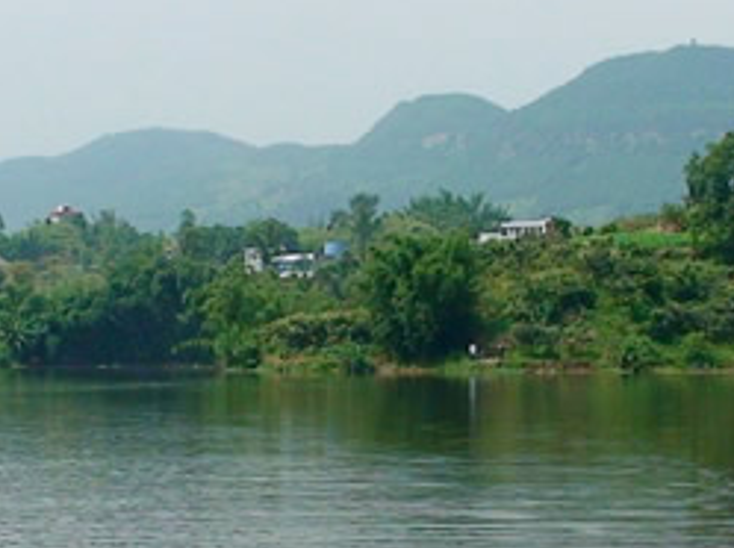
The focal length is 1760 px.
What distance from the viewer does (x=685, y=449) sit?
35682 millimetres

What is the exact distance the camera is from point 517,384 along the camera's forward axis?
7541 cm

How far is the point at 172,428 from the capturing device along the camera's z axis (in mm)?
43566

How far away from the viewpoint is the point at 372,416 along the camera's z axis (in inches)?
1961

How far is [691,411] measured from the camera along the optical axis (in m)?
51.5

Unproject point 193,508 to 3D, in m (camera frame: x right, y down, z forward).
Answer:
(-2.46, 3.32, 24.70)

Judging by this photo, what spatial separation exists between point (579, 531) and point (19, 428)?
977 inches

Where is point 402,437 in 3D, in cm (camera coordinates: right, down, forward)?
(81, 375, 4025)

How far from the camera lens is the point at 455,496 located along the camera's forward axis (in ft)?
86.4

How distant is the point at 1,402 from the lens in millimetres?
61091

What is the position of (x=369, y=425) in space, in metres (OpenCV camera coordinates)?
(0.08, 3.91, 45.25)

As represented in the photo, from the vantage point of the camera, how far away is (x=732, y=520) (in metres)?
23.2

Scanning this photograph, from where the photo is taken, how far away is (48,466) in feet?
104

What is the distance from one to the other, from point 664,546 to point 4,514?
356 inches
